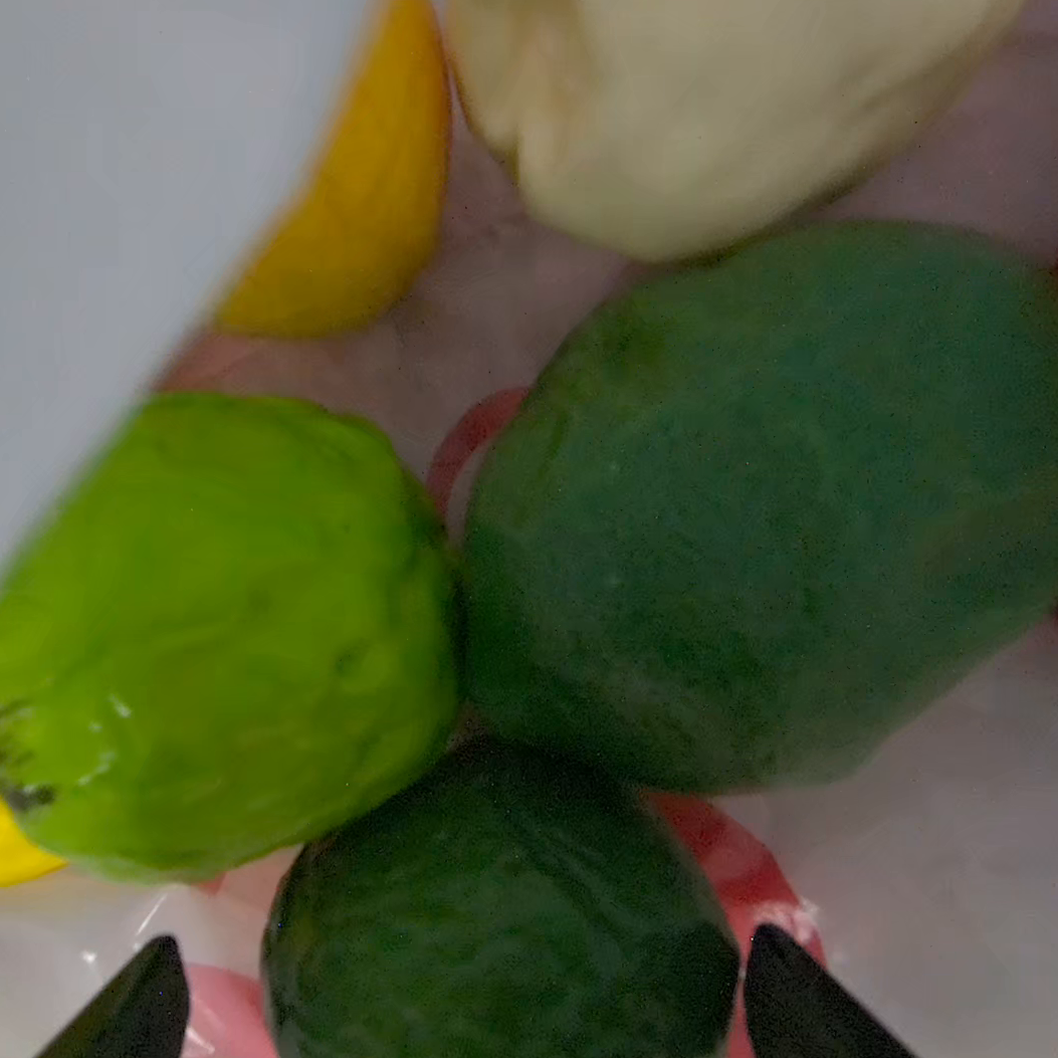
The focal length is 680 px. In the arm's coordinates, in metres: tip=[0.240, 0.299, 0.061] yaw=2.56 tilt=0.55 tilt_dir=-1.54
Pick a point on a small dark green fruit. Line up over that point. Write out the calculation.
Small dark green fruit: pixel (497, 950)
Going straight down, the gripper lands at: (447, 963)
Offset right in the image: about 0.010 m
Offset up in the image: about 0.009 m
Image right, in the arm's axes = (cos(yaw), sin(yaw)) = (cos(2.56), sin(2.56)) = (-0.836, 0.549)
Image up, in the arm's axes = (-sin(yaw), cos(yaw)) = (-0.549, -0.836)
Move = offset right * image right + offset up * image up = 0.010 * (-0.836, 0.549) + 0.009 * (-0.549, -0.836) = (-0.013, -0.002) m
Goal = tip + move = (0.240, 0.299) + (-0.013, -0.002) = (0.227, 0.297) m
Length of the move = sqrt((-0.013)^2 + (-0.002)^2) = 0.013 m
Lined up to begin with (within 0.02 m)? 0.013 < 0.02, so yes
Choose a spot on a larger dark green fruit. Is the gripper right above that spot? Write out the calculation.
Larger dark green fruit: pixel (792, 510)
Going straight down, the gripper lands at: (447, 963)
Offset right in the image: about 0.041 m
Offset up in the image: about 0.057 m
Image right, in the arm's axes = (cos(yaw), sin(yaw)) = (cos(2.56), sin(2.56)) = (-0.836, 0.549)
Image up, in the arm's axes = (-sin(yaw), cos(yaw)) = (-0.549, -0.836)
Move = offset right * image right + offset up * image up = 0.041 * (-0.836, 0.549) + 0.057 * (-0.549, -0.836) = (-0.066, -0.025) m
Goal = tip + move = (0.240, 0.299) + (-0.066, -0.025) = (0.174, 0.274) m
Length of the move = sqrt((-0.066)^2 + (-0.025)^2) = 0.071 m
Lined up (within 0.02 m)? 0.071 >= 0.02, so no
